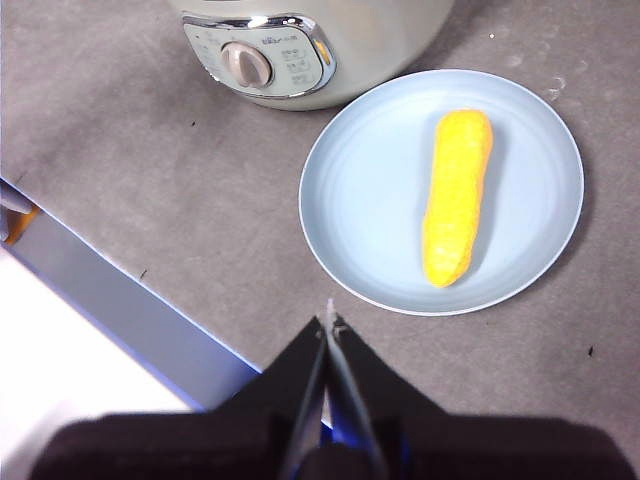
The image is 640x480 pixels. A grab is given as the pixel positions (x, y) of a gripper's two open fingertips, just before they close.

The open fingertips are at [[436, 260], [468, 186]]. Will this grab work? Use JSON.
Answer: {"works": false, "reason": "too_narrow"}

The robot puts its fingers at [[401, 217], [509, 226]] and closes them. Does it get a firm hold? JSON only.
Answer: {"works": true}

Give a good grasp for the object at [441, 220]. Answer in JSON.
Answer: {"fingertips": [[417, 200], [498, 207]]}

